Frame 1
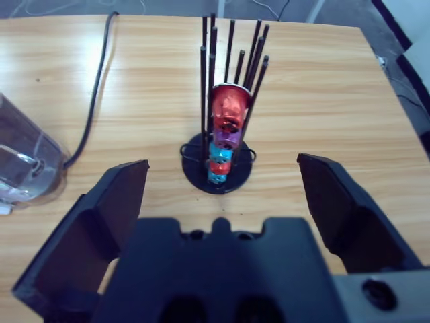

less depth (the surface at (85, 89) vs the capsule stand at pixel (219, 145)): capsule stand at pixel (219, 145)
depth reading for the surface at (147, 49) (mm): 394
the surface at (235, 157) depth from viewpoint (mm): 261
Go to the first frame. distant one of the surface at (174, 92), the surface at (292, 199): surface at (174, 92)
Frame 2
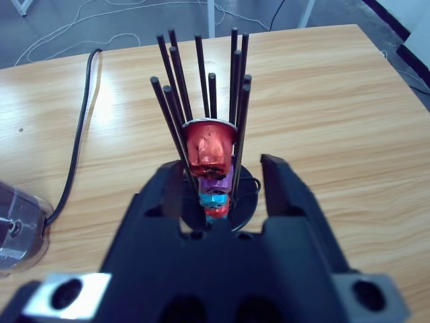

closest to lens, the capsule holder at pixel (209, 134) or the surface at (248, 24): capsule holder at pixel (209, 134)
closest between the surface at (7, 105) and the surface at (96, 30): surface at (7, 105)
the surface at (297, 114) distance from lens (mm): 332
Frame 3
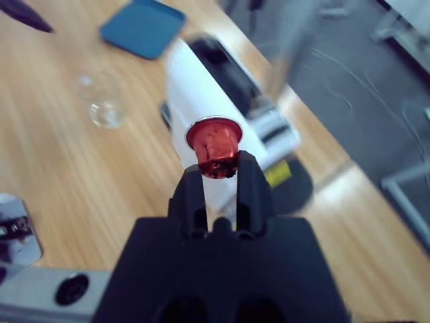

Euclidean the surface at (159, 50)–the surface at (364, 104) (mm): 2207
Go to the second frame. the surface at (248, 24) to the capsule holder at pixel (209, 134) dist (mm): 2169
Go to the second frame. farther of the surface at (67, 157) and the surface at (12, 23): surface at (12, 23)
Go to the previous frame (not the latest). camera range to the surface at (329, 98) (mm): 345
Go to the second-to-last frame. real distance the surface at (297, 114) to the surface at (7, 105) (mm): 520
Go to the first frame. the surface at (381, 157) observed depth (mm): 347
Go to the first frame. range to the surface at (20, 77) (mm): 341
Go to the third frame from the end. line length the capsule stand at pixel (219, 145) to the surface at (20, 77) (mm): 411
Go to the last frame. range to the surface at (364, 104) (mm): 1997
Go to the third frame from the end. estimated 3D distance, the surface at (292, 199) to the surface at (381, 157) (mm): 190
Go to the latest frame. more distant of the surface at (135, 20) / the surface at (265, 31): surface at (265, 31)
